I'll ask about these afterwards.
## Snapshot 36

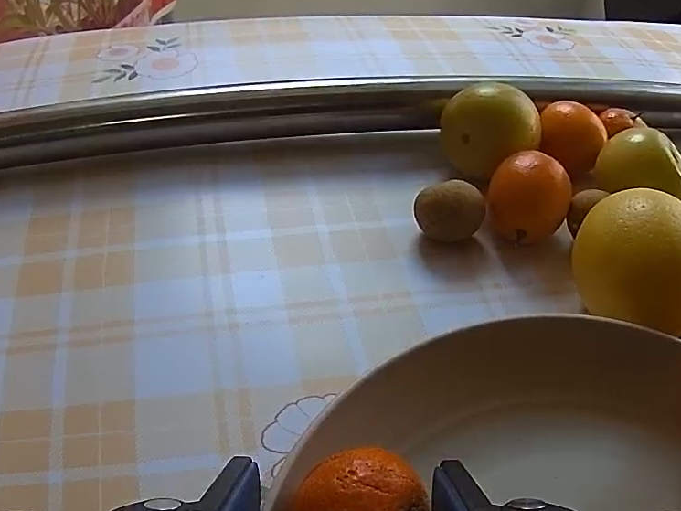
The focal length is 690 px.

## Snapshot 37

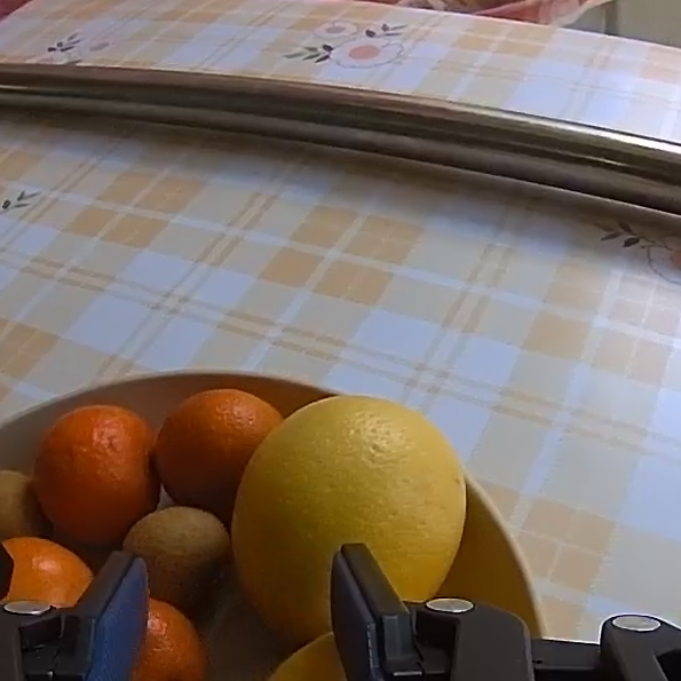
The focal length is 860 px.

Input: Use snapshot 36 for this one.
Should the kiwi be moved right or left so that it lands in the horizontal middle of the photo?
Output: left
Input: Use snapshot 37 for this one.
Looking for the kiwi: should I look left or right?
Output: left
